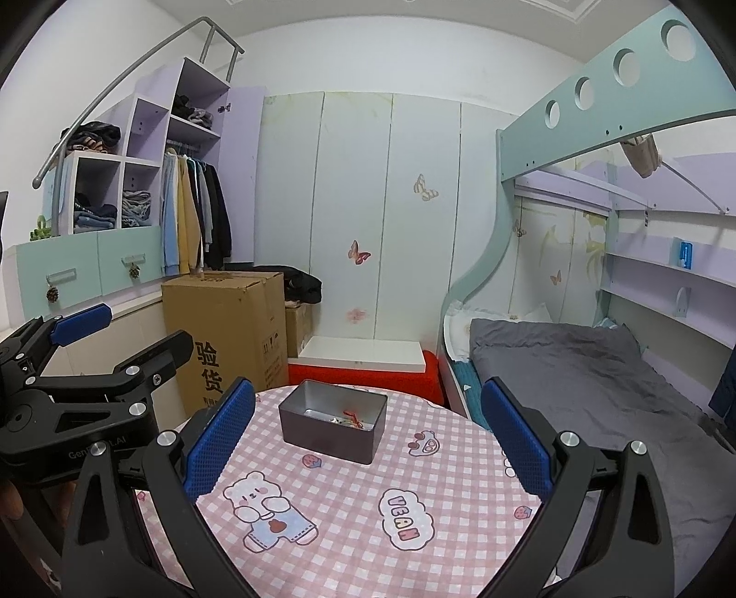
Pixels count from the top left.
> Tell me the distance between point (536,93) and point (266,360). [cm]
About 212.0 centimetres apart.
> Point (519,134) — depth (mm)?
Maybe 1018 millimetres.
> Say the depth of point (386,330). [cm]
About 161.7 centimetres from the camera.
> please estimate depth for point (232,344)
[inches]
Maybe 36.6 inches.
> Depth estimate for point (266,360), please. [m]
Approximately 1.008 metres.
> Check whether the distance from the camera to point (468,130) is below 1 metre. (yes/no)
No.
